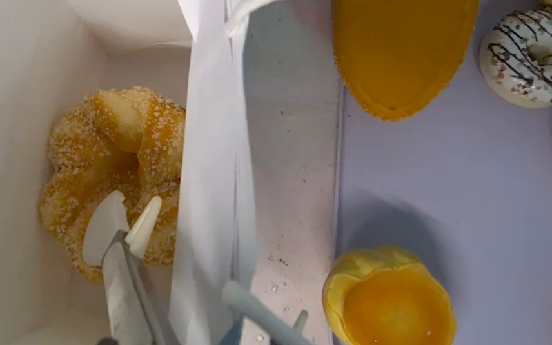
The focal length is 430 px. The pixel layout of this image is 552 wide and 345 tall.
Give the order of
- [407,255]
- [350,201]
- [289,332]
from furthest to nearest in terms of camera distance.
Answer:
[350,201] > [407,255] > [289,332]

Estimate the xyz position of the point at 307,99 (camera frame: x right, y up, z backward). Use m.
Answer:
(0.024, 0.058, -0.375)

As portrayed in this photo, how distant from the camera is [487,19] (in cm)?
38.8

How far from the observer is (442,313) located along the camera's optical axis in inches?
12.90

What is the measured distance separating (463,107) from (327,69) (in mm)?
107

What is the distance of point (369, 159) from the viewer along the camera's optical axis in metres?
0.372

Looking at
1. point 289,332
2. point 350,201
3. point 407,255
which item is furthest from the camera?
point 350,201

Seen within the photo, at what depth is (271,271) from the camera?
0.362 metres

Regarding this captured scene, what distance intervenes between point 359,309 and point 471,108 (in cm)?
18.0

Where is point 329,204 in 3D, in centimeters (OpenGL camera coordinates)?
(3.9, -2.1, -36.9)

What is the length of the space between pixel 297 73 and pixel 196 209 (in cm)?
28.7

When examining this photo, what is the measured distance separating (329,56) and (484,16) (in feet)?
0.418

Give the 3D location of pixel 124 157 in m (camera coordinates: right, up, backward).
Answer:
(-0.105, 0.009, -0.290)

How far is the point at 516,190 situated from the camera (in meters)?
0.378

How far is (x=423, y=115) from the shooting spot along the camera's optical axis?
378 mm

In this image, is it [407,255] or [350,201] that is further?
[350,201]

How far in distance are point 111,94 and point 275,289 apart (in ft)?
0.621

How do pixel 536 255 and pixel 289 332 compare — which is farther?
pixel 536 255

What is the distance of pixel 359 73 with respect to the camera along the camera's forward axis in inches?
13.00

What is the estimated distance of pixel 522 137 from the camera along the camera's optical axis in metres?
0.383

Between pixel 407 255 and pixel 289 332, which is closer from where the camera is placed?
pixel 289 332

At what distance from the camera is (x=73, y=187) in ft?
0.894

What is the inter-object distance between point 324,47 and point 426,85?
3.58 inches
